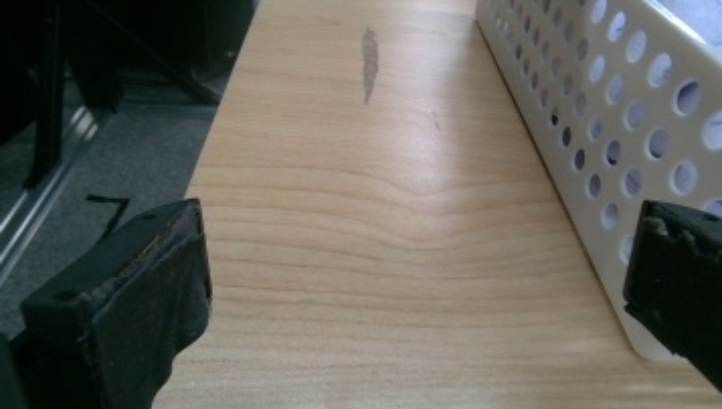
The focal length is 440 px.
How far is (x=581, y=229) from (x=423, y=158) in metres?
0.071

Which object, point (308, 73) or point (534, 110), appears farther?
point (308, 73)

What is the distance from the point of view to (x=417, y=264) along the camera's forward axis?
154 millimetres

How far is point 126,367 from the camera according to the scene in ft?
0.208

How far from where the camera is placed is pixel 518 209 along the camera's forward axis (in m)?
0.178

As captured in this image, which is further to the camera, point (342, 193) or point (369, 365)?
point (342, 193)

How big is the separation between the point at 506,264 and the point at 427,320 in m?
0.040

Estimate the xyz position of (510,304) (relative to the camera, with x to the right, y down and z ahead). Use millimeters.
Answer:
(50, 34, 145)

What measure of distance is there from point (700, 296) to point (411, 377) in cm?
7.6

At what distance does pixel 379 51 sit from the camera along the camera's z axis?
0.266 metres

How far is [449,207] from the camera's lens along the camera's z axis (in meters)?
0.175

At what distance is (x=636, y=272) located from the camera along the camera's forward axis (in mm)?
85

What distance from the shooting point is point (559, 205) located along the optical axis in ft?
0.598

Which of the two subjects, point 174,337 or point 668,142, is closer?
point 174,337

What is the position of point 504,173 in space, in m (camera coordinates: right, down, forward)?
(0.064, -0.014, 0.194)

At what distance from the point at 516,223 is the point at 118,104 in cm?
133.2

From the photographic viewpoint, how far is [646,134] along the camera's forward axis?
130mm

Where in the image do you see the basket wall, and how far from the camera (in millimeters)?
(642, 96), 132 millimeters
